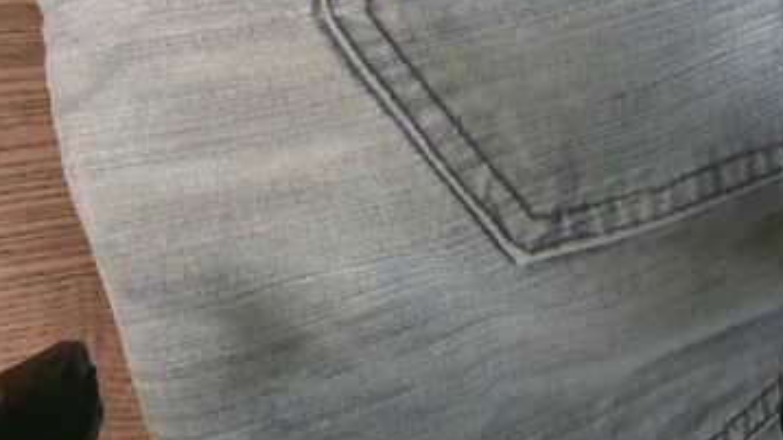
Wrist image vertical direction from the tool axis for the back pocket:
up
the back pocket depth along approach from the fingertips:
12.6 cm
the back pocket side relative to gripper (left/right):
right
